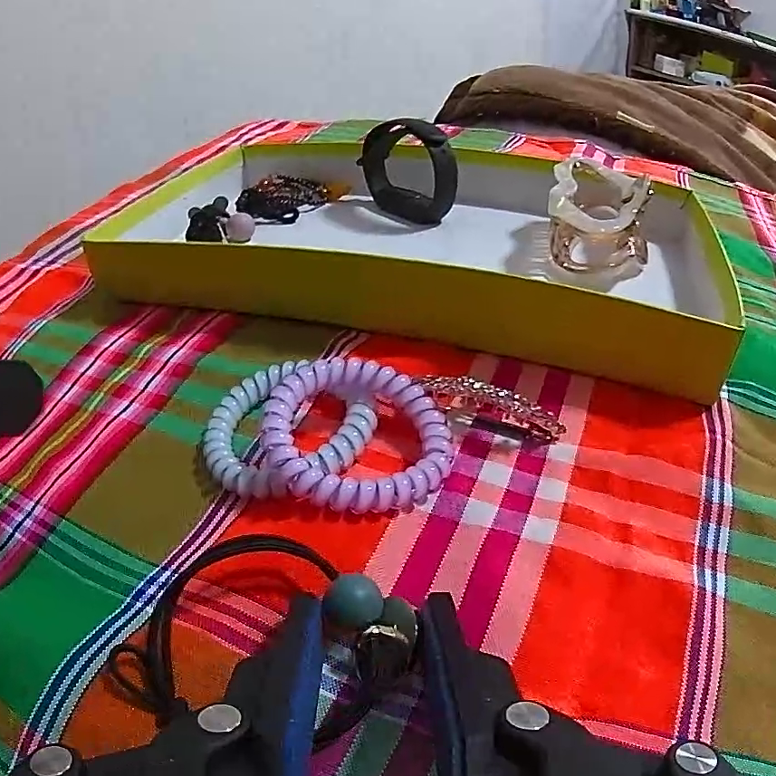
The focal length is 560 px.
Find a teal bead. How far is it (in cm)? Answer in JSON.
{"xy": [352, 601], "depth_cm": 11.9}
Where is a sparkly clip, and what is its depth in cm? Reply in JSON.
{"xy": [458, 393], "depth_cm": 17.4}
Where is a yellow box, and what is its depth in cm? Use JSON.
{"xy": [478, 282], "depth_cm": 17.2}
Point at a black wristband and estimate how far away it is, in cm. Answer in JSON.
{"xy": [407, 205], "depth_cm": 26.8}
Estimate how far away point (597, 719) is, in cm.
10.6
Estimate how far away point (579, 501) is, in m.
0.148
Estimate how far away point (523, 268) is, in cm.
23.0
